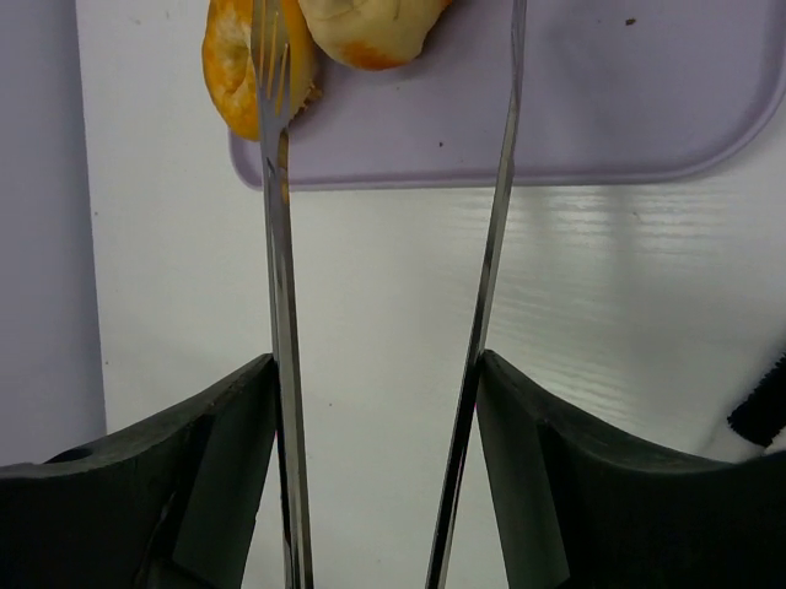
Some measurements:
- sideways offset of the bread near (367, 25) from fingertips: 0.5 cm left.
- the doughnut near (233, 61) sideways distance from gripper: 8.6 cm left.
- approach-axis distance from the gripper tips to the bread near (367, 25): 12.8 cm.
